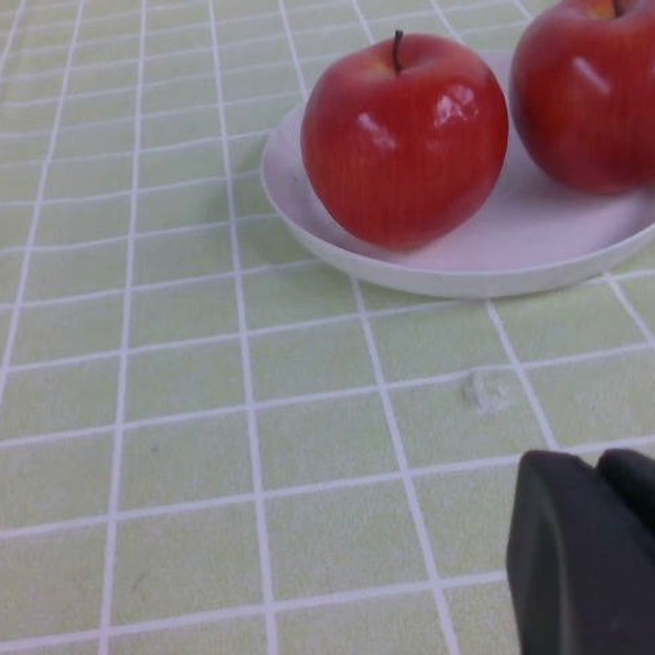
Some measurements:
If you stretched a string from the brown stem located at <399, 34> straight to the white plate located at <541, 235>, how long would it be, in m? 0.101 m.
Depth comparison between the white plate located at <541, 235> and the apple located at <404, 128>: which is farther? The white plate.
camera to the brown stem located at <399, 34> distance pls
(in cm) 32.1 cm.
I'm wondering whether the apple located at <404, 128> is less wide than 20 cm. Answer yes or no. Yes.
